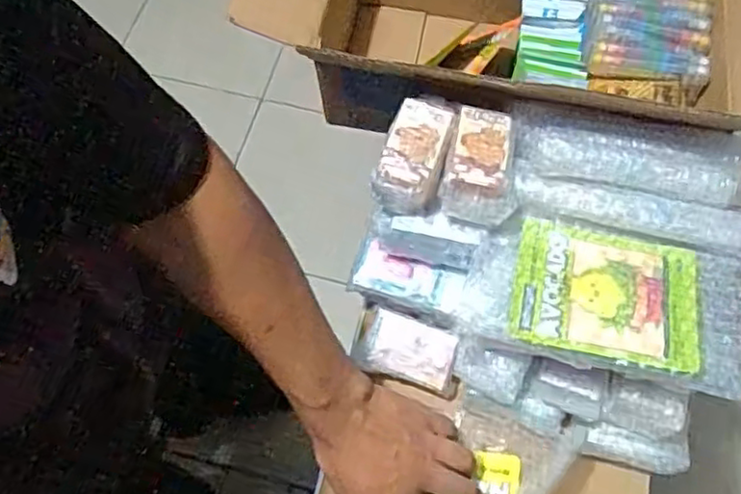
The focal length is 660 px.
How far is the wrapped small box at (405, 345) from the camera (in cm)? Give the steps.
Opposite edges: (356, 335), (453, 366)
True size ~ 9.9 cm
Apparent size = sqrt((453 - 356)**2 + (366 - 335)**2) = 102 px
Distance from the camera = focal length * true size / apparent size = 660 * 9.9 / 102 = 64.1 cm
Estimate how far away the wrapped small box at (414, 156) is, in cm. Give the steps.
Opposite edges: (427, 99), (397, 214)
True size ~ 10.7 cm
Apparent size = sqrt((427 - 397)**2 + (214 - 99)**2) = 119 px
Distance from the camera = focal length * true size / apparent size = 660 * 10.7 / 119 = 59.3 cm
